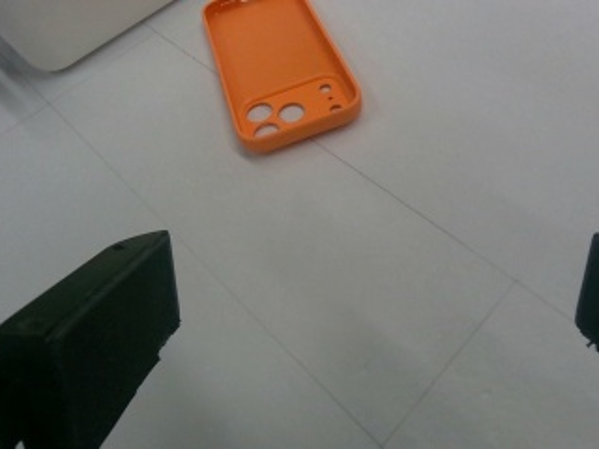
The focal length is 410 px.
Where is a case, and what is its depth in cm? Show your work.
Location: (279, 72)
Edge pixels: (221, 82), (334, 47)
Size in the image = √((334 − 221)² + (82 − 47)²) = 118 px
Real size ≈ 7.7 cm
Depth = focal length × real size / size in the image = 410 × 7.7 / 118 = 26.8 cm
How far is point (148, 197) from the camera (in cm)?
23.2
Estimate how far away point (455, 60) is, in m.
0.254
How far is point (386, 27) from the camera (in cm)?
27.7
